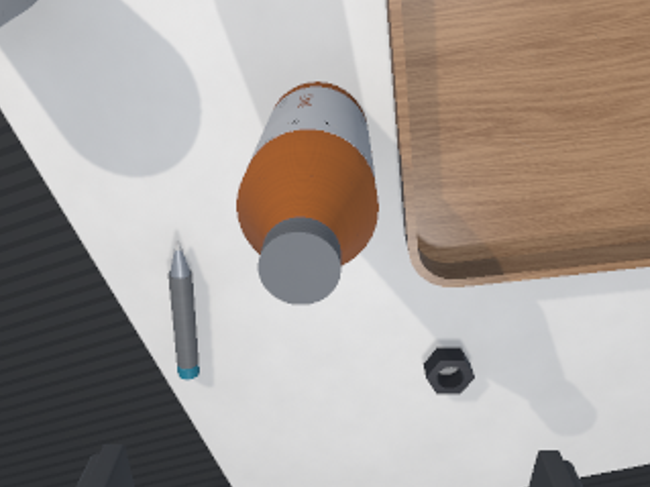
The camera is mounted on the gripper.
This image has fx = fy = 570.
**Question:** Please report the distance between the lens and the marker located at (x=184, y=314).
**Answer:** 40.9 cm.

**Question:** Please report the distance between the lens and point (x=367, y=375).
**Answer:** 44.9 cm.

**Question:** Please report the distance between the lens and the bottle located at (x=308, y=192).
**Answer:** 22.4 cm.

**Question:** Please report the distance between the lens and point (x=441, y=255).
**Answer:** 39.7 cm.

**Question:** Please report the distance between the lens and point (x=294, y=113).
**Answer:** 28.8 cm.

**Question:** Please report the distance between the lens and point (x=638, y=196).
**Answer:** 37.5 cm.

